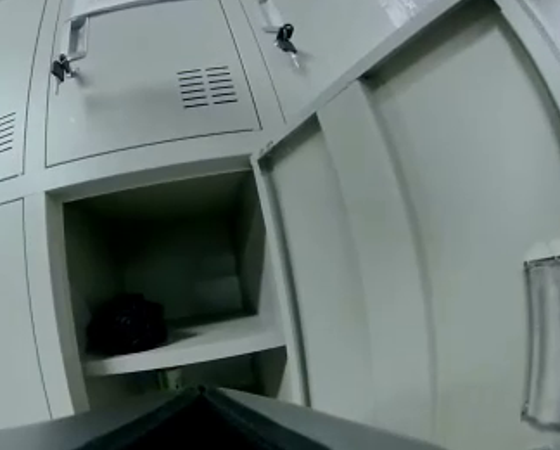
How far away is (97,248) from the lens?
0.41 meters

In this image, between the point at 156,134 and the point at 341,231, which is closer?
the point at 341,231

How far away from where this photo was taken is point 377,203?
0.19m

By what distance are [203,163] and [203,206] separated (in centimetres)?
26.5

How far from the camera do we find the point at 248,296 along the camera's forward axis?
561 millimetres

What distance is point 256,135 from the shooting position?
11.88 inches

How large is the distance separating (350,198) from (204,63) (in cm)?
25.8

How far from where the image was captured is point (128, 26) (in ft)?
0.96

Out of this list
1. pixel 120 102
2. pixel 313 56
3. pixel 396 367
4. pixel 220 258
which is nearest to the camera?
pixel 396 367

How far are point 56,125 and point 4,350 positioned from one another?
276mm

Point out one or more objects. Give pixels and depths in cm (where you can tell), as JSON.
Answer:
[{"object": "door", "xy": [462, 227]}, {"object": "handle", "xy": [553, 338]}, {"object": "umbrella", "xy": [127, 327], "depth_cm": 26.1}]

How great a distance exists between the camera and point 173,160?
0.27 meters

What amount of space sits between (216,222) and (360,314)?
520mm

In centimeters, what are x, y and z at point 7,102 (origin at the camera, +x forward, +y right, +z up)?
(21.9, -34.4, 18.6)

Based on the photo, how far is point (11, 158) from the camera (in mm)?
208

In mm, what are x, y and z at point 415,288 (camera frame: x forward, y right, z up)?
(169, 90, -38)

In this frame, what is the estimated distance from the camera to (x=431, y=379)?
15.5cm

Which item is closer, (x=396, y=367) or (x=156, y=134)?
(x=396, y=367)
